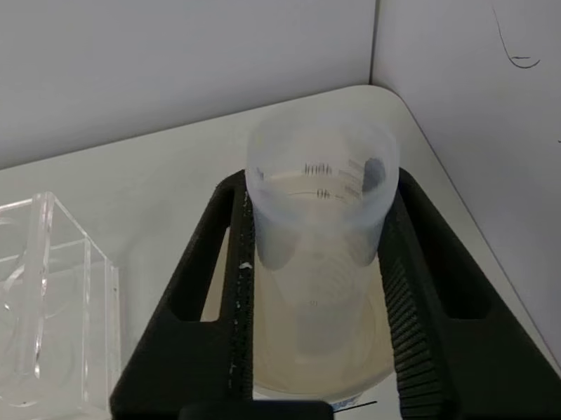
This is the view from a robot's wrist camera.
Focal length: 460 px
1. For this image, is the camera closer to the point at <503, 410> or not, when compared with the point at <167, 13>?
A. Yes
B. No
A
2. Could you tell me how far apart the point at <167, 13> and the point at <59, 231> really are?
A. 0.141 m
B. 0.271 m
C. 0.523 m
A
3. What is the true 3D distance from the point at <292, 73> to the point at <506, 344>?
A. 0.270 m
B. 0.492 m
A
